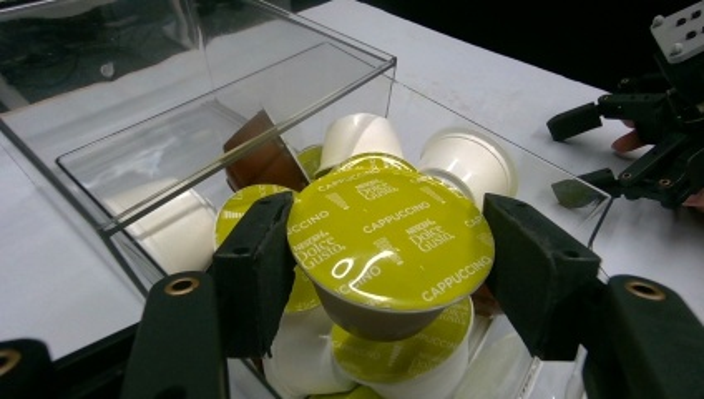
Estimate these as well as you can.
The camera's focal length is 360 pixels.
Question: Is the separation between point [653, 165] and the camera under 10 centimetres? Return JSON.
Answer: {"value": false}

